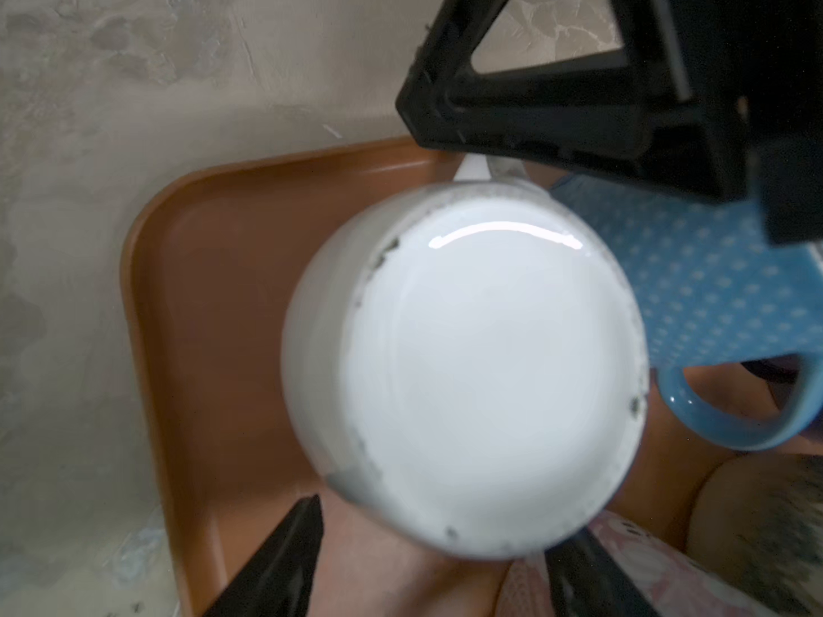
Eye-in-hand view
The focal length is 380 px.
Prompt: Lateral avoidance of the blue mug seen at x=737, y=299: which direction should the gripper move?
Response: left

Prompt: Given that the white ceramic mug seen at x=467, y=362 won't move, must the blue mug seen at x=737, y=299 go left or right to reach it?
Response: left

